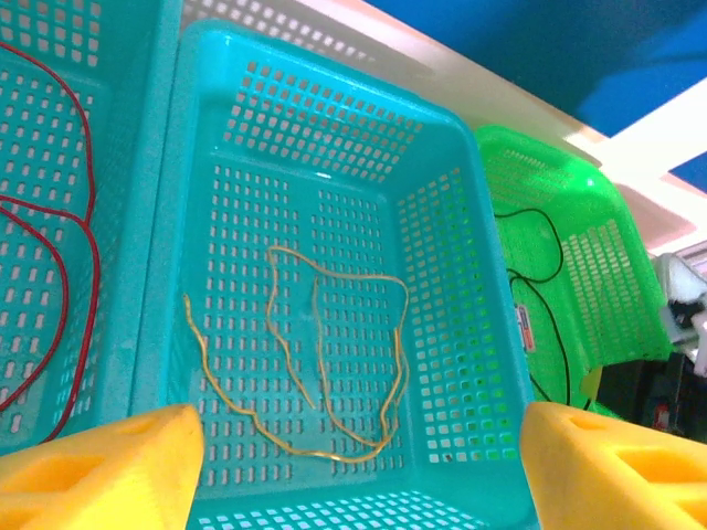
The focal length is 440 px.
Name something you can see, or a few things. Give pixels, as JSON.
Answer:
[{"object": "yellow cable", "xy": [320, 331]}, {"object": "red cable", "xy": [96, 265]}]

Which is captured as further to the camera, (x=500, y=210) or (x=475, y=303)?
(x=500, y=210)

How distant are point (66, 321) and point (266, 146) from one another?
0.210 m

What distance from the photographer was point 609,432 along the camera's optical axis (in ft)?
0.247

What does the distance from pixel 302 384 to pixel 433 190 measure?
21.6cm

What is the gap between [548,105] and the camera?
0.469 meters

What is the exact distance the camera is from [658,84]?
444 millimetres

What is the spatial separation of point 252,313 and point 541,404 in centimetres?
27.8

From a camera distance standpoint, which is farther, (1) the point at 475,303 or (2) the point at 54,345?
(1) the point at 475,303

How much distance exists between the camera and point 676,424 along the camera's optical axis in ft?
1.088

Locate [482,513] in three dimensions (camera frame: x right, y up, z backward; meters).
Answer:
(0.085, -0.166, -0.287)

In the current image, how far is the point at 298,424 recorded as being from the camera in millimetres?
326

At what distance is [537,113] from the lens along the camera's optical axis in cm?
47.9

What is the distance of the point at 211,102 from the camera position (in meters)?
0.336

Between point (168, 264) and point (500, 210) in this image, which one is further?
point (500, 210)

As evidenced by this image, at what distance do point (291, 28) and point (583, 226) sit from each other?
423 mm

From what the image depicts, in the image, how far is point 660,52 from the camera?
1.346 ft

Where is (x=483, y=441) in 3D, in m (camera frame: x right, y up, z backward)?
(0.097, -0.133, -0.324)
